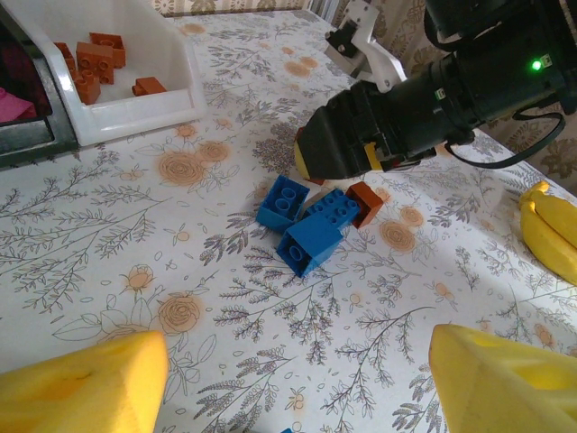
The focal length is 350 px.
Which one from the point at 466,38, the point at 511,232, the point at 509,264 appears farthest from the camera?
the point at 511,232

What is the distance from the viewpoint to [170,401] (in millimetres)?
205

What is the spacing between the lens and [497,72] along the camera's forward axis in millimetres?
217

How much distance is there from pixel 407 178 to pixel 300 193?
0.169 meters

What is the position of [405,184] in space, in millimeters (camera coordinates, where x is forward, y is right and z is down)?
(417, 135, -39)

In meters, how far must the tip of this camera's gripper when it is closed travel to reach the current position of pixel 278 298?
0.179

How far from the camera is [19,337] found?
203 mm

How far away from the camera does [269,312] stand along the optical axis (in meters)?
0.260

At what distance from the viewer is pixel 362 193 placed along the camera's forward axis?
332 mm

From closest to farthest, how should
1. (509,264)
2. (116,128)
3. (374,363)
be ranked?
(374,363), (116,128), (509,264)

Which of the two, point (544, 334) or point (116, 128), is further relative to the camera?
point (544, 334)

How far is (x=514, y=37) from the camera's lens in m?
0.207

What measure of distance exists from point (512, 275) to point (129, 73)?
18.51 inches

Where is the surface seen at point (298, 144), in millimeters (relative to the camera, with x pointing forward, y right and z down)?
(298, 6, -61)

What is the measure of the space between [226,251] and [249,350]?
3.19 inches

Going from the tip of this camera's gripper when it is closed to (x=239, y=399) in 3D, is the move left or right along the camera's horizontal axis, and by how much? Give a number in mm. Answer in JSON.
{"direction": "left", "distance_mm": 34}

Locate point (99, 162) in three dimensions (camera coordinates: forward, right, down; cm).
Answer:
(30.1, -16.6, -4.7)

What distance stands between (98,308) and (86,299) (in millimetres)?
11

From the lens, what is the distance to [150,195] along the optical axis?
0.295m

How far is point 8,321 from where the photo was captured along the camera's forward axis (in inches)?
8.12

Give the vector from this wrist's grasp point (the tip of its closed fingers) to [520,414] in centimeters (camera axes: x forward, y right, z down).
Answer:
(-3.6, 3.6, -0.1)

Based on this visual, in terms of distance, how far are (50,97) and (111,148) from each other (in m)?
0.068

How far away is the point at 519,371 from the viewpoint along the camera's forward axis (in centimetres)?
7.0

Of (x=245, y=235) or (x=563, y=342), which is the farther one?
(x=563, y=342)

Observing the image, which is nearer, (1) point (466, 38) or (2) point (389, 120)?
(1) point (466, 38)

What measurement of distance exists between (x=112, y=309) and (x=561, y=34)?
0.316 meters

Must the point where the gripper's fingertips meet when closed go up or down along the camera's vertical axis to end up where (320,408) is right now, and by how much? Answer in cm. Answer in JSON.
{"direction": "down", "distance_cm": 9.0}
